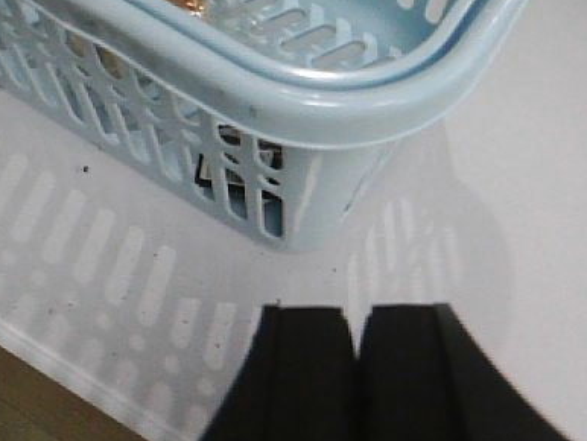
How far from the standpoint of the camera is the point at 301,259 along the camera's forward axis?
39.4 centimetres

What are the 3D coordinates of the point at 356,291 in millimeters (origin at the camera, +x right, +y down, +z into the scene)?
(33, 36, 388)

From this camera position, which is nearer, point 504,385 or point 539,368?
point 504,385

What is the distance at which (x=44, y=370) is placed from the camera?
0.36m

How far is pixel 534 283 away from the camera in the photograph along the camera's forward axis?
39.6 cm

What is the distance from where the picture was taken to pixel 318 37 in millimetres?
452

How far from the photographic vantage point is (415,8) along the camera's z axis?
433mm

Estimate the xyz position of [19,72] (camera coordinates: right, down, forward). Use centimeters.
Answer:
(-13.8, -7.5, 38.5)

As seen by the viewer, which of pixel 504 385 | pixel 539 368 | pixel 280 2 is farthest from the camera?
pixel 280 2

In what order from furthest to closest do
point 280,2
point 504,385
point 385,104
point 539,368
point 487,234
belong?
point 280,2 > point 487,234 > point 539,368 > point 385,104 > point 504,385

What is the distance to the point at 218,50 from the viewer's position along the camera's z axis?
22.0cm

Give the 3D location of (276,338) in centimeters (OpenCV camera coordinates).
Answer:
(-0.2, 1.6, 10.7)

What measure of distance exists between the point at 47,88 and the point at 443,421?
33.7cm

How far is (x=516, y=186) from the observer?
1.386 feet

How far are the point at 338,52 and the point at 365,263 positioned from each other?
136 millimetres

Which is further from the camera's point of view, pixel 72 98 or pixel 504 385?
pixel 72 98

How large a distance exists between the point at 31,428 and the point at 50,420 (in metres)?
0.03

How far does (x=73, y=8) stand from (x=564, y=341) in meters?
0.29

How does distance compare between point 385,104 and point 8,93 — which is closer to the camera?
point 385,104

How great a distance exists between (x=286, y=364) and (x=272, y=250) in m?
0.29

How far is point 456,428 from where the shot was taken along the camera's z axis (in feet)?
0.28

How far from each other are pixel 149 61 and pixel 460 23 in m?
0.10

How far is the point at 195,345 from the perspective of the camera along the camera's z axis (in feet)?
1.22
